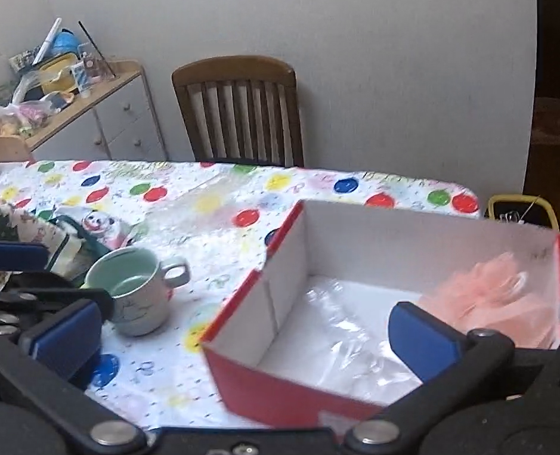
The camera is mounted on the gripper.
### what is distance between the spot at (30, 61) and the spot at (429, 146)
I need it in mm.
Roughly 1346mm.

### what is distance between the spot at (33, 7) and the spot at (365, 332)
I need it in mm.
Roughly 1557mm.

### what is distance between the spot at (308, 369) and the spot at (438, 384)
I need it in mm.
Roughly 365mm.

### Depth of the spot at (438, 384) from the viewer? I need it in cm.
Roughly 7cm.

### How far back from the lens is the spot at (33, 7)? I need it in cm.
Roughly 128cm.

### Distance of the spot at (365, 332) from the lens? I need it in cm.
Roughly 45cm.

